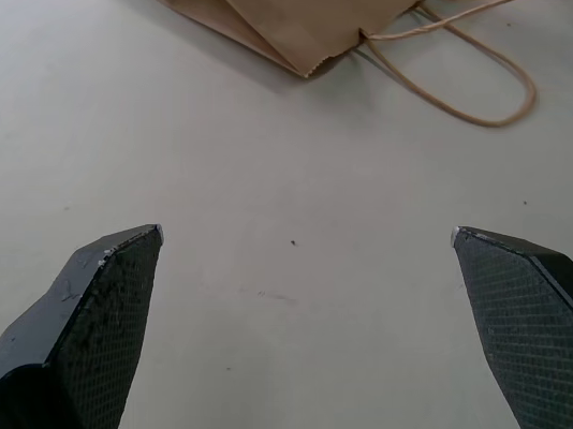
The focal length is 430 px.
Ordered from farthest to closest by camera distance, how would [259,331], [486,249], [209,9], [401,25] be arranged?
[401,25], [209,9], [259,331], [486,249]

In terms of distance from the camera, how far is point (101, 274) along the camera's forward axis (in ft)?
0.220

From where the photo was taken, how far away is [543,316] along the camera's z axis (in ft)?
0.234

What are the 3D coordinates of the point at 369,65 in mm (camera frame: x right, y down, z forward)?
(47, -85, 242)

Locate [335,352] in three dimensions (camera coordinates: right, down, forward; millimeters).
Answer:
(17, 48, 147)

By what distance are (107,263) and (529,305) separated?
0.073m

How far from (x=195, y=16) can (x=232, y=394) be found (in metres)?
0.188

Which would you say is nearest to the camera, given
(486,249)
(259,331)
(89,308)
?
(89,308)

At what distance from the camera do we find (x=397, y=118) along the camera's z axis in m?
0.224

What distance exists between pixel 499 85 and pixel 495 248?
0.216 metres

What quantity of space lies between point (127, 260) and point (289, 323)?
8.3 centimetres

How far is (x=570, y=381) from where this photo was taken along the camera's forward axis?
65mm

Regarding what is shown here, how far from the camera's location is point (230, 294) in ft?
0.485

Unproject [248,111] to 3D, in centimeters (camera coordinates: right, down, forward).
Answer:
(-1.8, -4.9, 20.0)

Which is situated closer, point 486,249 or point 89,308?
point 89,308

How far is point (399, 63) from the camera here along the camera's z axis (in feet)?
0.820

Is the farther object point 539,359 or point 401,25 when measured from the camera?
point 401,25

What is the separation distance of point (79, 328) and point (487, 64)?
0.287 meters

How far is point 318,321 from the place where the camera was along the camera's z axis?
0.152m

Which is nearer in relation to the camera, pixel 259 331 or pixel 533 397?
pixel 533 397

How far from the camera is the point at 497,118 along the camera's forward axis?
0.245 metres

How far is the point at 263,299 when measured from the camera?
0.151 metres

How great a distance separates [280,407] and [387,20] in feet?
0.760
